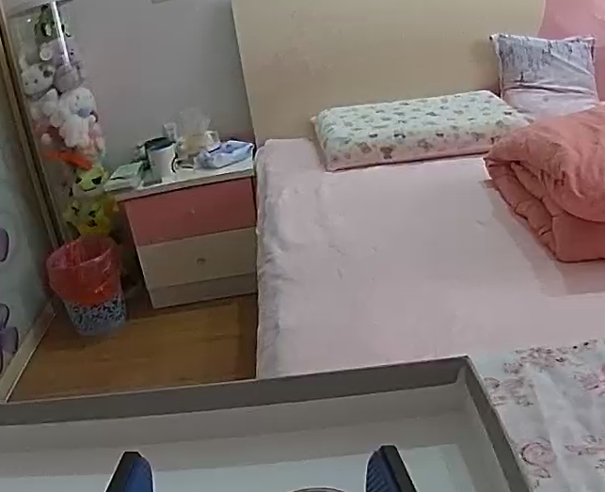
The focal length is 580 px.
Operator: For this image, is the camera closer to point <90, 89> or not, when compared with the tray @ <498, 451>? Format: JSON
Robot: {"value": false}
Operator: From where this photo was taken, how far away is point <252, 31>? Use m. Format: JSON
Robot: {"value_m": 2.0}
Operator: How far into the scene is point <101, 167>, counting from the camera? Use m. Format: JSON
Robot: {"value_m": 2.0}
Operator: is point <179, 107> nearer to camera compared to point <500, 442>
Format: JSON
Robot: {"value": false}
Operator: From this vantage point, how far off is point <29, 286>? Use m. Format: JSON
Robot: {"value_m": 2.0}
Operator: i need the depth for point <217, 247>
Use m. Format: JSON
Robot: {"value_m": 1.9}
